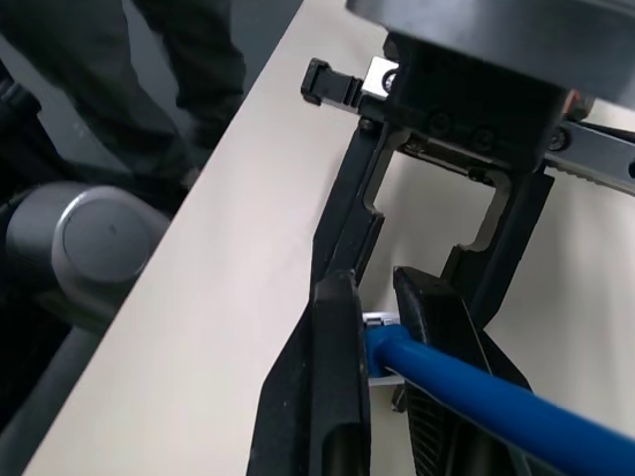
[INFO] measured depth of point 216,29: 801 millimetres
[INFO] distance to point 106,246 minus distance to point 535,406: 252 millimetres
[INFO] camera-nearest of point 622,412 and point 172,331: point 622,412
[INFO] point 581,380 observed depth: 138 millimetres
[INFO] depth to point 235,304: 160 millimetres
